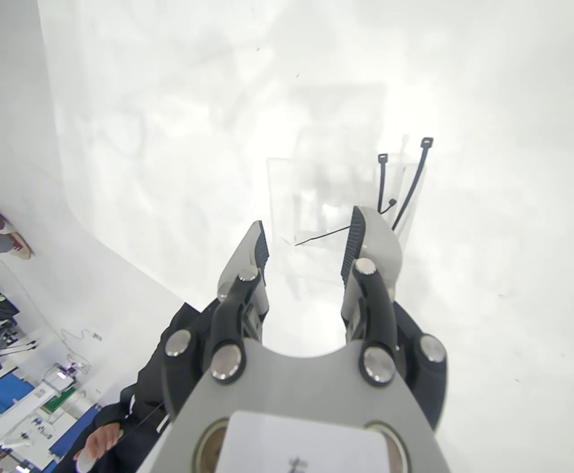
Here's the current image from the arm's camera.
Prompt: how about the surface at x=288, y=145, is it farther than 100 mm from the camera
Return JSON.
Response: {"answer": true}

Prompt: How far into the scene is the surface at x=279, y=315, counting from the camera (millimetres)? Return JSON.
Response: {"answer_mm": 251}

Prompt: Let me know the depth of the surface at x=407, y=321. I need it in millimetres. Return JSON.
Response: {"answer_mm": 75}

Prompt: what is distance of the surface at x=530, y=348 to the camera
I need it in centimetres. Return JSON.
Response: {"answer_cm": 16.9}

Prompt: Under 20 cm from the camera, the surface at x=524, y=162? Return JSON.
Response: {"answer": true}

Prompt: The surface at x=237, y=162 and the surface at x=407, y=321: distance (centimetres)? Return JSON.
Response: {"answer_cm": 17.2}

